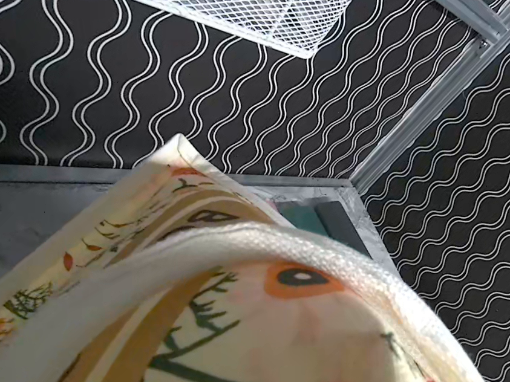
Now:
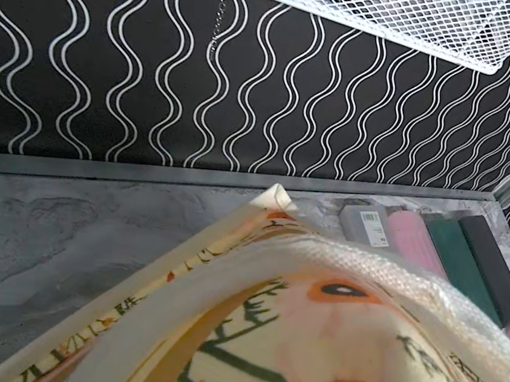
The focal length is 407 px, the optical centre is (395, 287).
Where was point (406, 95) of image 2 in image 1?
[240, 81]
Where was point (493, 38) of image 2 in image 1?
[299, 23]
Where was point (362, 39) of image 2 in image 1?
[176, 22]
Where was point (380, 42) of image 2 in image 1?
[200, 27]
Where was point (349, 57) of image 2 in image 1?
[166, 40]
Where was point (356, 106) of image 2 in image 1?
[184, 92]
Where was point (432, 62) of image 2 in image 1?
[262, 49]
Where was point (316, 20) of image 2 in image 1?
out of view
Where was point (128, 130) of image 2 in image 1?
out of view
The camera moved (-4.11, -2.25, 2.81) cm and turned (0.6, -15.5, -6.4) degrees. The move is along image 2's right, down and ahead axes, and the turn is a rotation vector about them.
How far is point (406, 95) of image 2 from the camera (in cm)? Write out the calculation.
Same point in image 1: (240, 81)
Lens distortion: small, but non-square pixels can throw off triangulation
Depth by eye ~ 55.9 cm
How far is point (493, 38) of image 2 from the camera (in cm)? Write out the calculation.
Same point in image 1: (299, 23)
Lens distortion: small, but non-square pixels can throw off triangulation
Depth by eye ~ 32.7 cm
